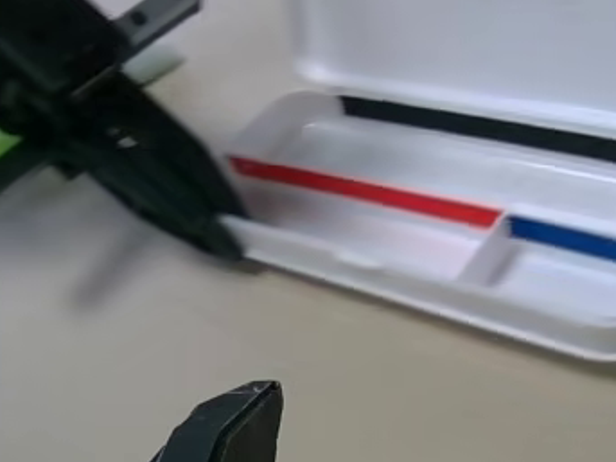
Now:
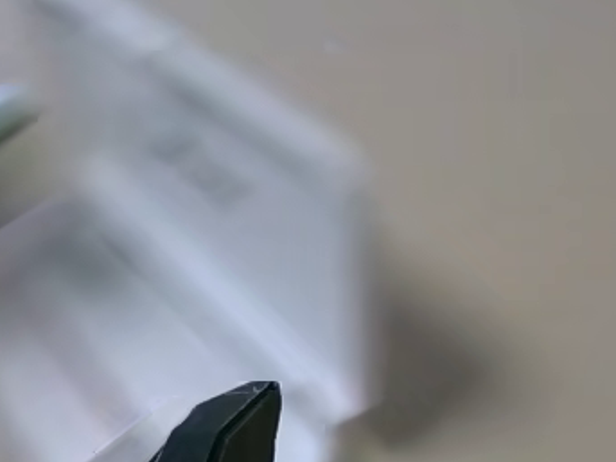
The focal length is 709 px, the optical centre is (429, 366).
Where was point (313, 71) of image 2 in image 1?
hidden
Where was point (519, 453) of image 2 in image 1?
out of view
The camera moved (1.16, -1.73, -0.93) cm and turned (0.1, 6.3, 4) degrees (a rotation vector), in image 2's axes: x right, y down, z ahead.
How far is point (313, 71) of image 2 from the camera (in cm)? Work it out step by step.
Match in image 1: hidden, so can't triangulate
Estimated depth ≈ 34.6 cm
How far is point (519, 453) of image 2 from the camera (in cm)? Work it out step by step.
Match in image 1: out of view, so can't triangulate
Estimated depth ≈ 21.3 cm
